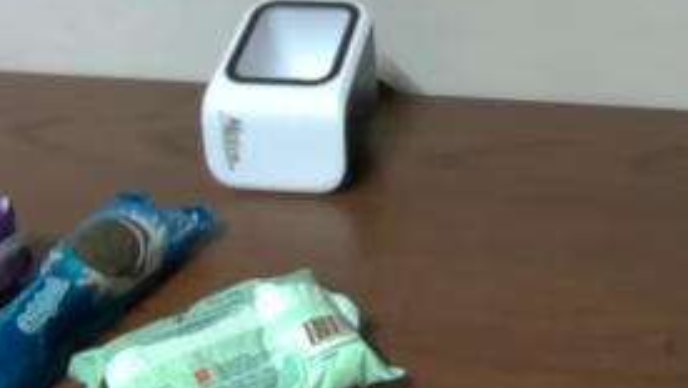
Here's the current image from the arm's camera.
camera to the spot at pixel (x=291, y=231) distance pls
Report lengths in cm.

Estimated at 47.4 cm.

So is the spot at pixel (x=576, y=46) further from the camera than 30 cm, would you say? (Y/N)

Y

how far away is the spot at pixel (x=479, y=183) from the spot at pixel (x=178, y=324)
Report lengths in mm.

About 221 mm.

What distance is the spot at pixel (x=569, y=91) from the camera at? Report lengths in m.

About 0.587 m.

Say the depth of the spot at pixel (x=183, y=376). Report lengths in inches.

Somewhere near 12.9 in.

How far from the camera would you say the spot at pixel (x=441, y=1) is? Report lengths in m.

Around 0.588 m.

